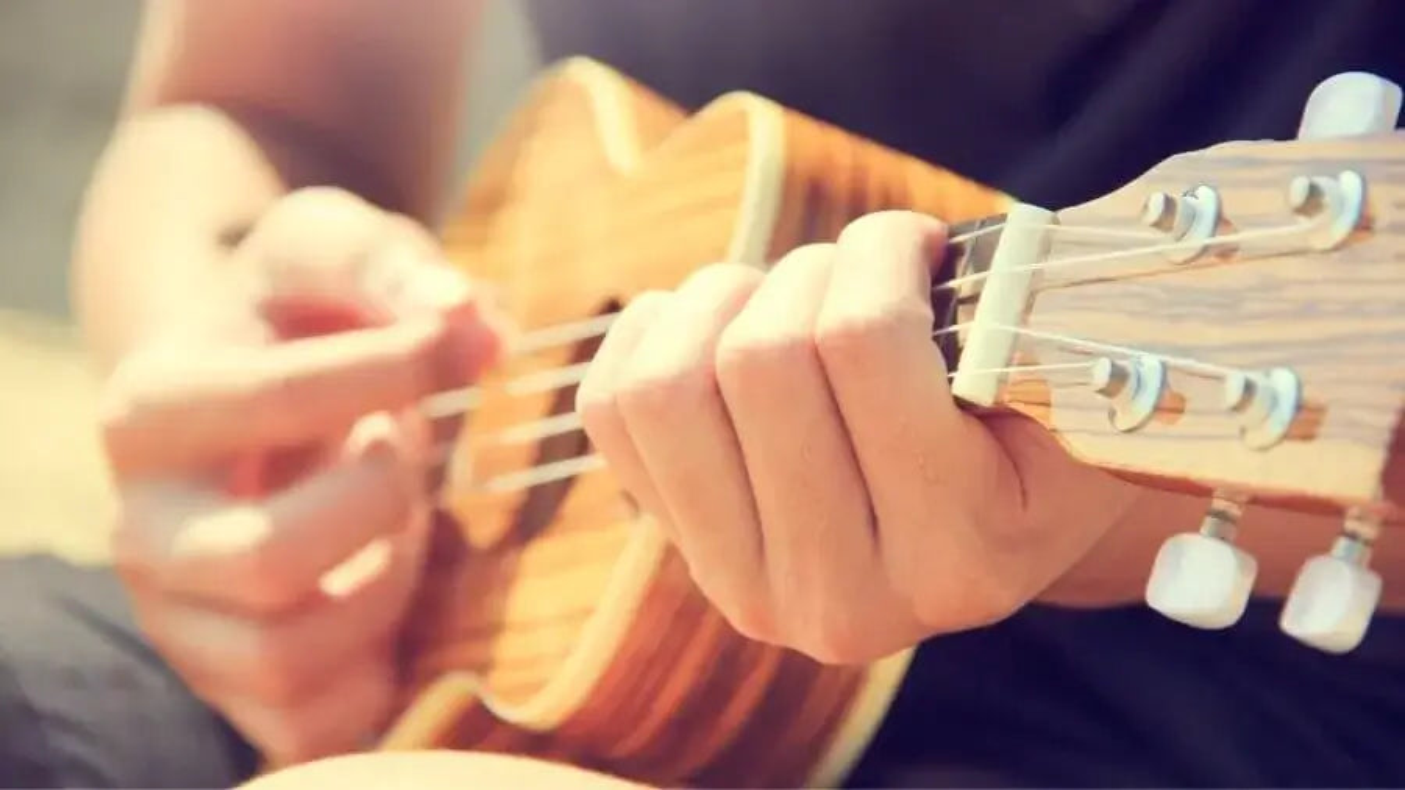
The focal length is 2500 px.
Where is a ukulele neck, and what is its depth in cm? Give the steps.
Position in the image: (962, 267)
Edge pixels: (946, 367), (982, 217)
Apparent size = √((982 − 946)² + (367 − 217)²) = 154 px
Actual size ≈ 3.4 cm
Distance = focal length × actual size / apparent size = 2500 × 3.4 / 154 = 55.2 cm
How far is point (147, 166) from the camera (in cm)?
82.0
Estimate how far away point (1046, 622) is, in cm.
65.2
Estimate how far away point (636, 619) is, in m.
0.643
